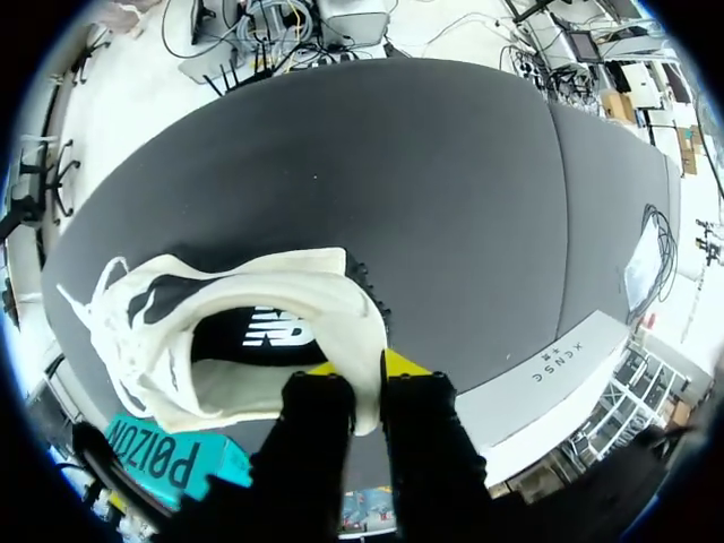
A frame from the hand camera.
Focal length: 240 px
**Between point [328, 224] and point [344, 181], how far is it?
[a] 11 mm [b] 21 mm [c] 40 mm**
c

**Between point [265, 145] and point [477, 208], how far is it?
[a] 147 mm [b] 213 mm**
b

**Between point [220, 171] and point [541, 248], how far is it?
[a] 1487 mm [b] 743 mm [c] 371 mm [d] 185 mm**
c

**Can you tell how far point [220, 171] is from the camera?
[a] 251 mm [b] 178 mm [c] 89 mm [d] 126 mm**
b

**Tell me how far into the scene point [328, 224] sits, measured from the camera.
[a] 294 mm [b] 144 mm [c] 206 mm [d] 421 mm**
c

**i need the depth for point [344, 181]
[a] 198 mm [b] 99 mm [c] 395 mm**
a

